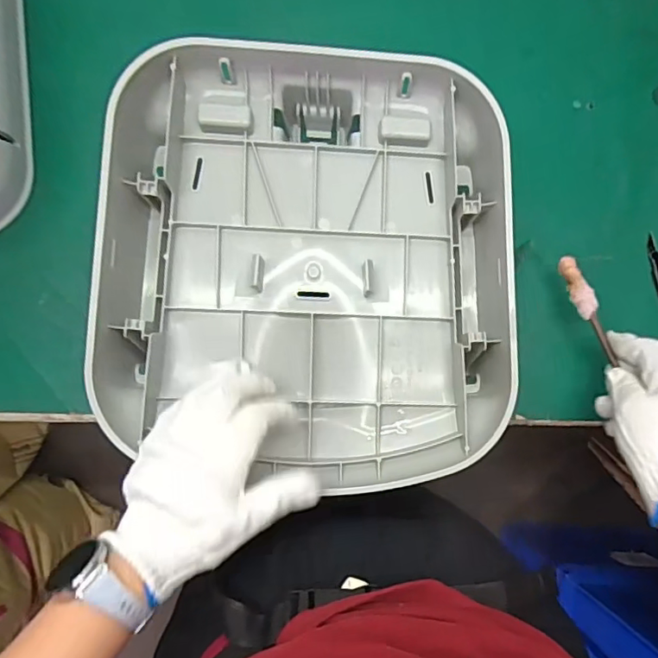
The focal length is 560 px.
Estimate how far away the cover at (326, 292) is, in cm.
45.3
